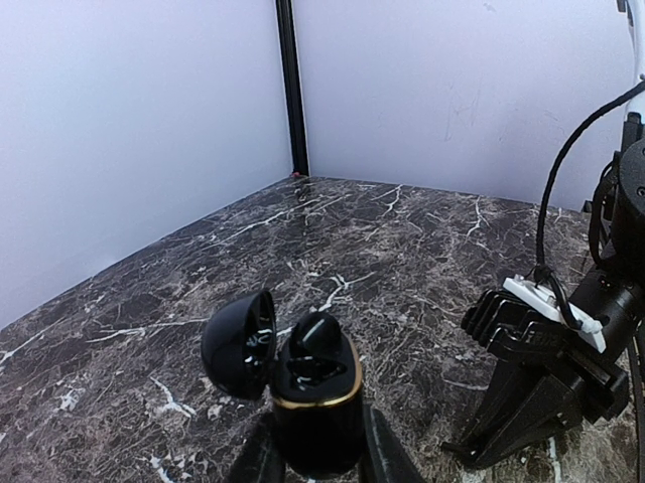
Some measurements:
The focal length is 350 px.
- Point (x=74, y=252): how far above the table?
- About 1.6 in.
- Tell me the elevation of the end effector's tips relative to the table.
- About 5.4 in.
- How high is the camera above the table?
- About 8.9 in.
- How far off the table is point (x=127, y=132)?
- About 7.9 in.
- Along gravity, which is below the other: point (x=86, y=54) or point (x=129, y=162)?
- Point (x=129, y=162).
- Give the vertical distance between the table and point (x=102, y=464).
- About 0.0 in.
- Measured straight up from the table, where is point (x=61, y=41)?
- About 15.1 in.
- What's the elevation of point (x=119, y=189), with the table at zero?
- About 4.2 in.
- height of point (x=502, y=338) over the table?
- About 5.0 in.
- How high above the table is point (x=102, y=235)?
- About 1.8 in.
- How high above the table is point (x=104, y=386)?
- About 0.0 in.
